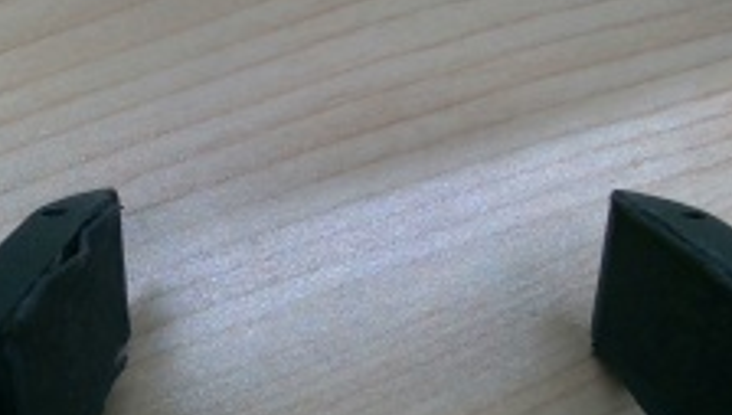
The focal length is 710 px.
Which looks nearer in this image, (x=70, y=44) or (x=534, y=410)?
(x=534, y=410)

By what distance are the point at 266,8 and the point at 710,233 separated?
0.087 m

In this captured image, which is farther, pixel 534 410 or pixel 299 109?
pixel 299 109

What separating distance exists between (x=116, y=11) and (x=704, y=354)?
0.367ft

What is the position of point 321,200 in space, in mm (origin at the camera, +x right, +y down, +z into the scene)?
(-7, -1, 116)

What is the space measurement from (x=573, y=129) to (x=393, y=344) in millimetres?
51

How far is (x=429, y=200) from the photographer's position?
118mm

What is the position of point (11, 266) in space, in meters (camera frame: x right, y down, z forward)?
(-0.035, 0.006, 0.067)

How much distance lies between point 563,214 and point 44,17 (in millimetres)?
101

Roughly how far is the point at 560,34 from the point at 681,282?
6.9 cm

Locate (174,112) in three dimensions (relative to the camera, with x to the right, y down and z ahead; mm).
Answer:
(-34, -17, 122)

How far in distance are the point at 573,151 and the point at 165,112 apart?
7.1 cm

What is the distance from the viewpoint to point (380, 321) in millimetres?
107

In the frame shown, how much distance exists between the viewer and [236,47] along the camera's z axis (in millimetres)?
129

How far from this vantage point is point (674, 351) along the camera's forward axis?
0.084m

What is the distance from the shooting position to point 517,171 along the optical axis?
4.81 inches

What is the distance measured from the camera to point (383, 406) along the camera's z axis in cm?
10.2

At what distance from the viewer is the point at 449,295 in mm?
110

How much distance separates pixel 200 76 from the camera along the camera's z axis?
0.413 feet

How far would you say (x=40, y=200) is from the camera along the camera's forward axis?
0.365 feet
